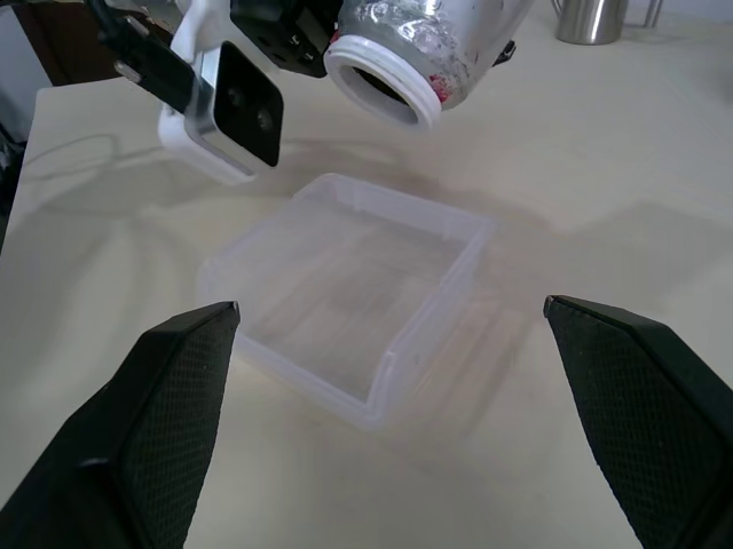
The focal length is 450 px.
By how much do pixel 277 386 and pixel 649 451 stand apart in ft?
0.529

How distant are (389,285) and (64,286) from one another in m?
0.197

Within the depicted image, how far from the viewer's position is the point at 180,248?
291 millimetres

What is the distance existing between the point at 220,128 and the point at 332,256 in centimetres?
12.3

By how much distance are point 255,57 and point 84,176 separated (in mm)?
265

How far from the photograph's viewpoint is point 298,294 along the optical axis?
0.254 m

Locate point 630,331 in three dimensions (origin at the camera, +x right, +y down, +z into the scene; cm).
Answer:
(4.6, 1.1, 7.4)

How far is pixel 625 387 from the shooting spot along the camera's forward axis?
0.074 m

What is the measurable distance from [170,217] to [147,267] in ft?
0.173

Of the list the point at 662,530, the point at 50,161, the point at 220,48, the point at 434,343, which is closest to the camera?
the point at 662,530

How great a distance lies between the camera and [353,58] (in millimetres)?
152

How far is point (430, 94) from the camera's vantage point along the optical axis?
0.502 ft

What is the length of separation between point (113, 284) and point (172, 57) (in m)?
0.163

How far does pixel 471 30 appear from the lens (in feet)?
0.489

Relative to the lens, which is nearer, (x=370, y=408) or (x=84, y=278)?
(x=370, y=408)

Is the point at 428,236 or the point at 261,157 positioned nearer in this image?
the point at 261,157

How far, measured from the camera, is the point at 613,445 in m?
0.077

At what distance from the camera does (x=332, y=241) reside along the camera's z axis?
0.284 metres

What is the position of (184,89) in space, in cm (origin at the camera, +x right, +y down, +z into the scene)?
(-6.1, -6.4, 16.3)

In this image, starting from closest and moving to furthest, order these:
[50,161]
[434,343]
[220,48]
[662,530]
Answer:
[662,530], [220,48], [434,343], [50,161]

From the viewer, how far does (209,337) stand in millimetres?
85

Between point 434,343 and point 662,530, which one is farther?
point 434,343

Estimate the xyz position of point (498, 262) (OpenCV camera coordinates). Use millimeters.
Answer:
(82, -3, 259)
